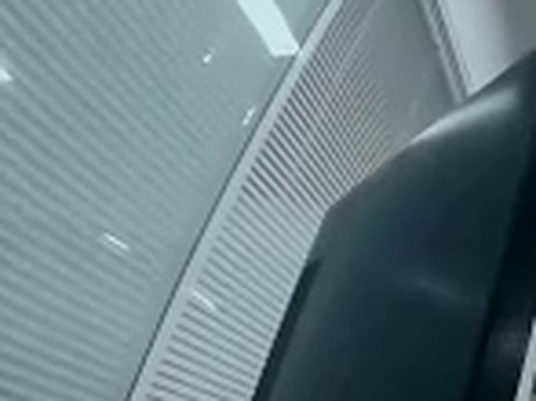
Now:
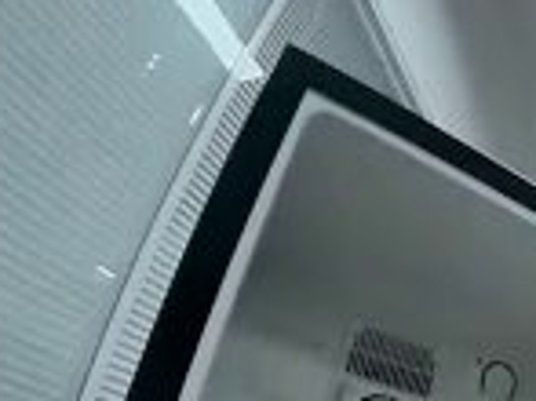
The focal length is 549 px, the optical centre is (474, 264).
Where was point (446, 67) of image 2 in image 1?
[496, 56]
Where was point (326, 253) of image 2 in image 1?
hidden
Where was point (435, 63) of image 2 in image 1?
[487, 51]
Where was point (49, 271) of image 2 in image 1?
[110, 247]
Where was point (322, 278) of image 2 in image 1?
hidden
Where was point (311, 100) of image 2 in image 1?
out of view
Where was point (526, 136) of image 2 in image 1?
out of view
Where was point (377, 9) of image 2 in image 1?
out of view
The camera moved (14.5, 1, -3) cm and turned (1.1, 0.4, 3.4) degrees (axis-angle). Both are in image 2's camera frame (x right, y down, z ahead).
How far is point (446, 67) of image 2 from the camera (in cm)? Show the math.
Match in image 1: (496, 56)
Lens distortion: too large to triangulate
Estimated depth ≈ 233.9 cm
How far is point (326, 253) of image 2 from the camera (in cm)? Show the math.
Match in image 1: hidden, so can't triangulate
Estimated depth ≈ 44.4 cm
